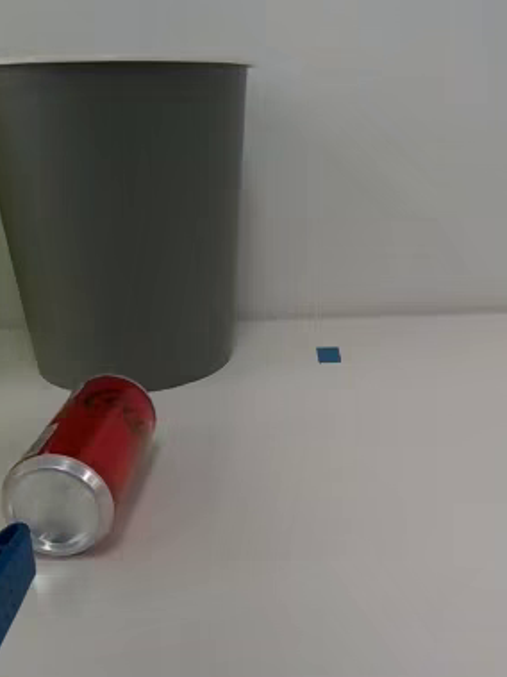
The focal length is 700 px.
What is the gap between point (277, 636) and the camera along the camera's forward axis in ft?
0.922

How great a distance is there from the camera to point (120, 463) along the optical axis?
0.347 meters

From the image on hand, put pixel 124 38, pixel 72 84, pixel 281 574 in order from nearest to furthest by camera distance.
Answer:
pixel 281 574
pixel 72 84
pixel 124 38

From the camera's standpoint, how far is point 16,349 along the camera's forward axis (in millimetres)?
622

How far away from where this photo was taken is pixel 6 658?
0.277 meters

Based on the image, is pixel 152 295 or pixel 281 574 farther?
pixel 152 295

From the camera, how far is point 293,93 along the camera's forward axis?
2.032ft

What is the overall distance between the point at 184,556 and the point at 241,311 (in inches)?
14.96

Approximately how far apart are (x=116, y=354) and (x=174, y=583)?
0.226m

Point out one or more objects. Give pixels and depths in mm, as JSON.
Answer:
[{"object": "gray bin", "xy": [116, 222], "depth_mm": 471}, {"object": "can", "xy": [84, 461], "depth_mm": 324}]

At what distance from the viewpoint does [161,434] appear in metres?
0.457

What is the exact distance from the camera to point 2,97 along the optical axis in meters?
0.446

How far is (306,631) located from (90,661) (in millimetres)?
85

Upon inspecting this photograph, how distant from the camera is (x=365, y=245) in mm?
669

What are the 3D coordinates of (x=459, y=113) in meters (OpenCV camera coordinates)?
(0.188, -0.205, 0.627)

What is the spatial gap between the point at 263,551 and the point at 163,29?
0.459m

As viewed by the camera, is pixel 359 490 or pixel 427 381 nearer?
pixel 359 490

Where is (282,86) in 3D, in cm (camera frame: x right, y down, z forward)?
(2.7, -22.3, 61.8)
